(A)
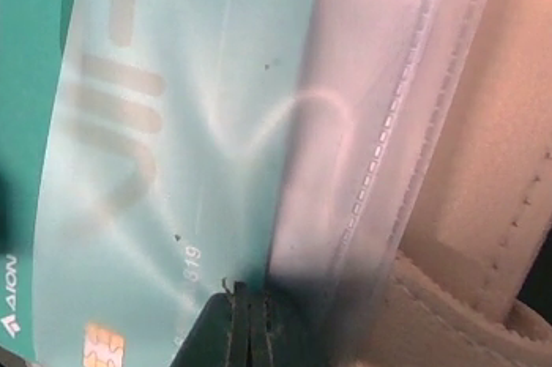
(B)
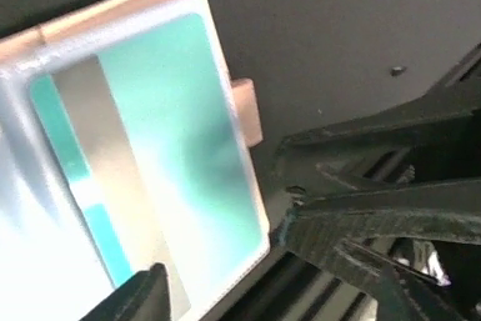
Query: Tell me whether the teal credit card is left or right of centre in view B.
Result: left
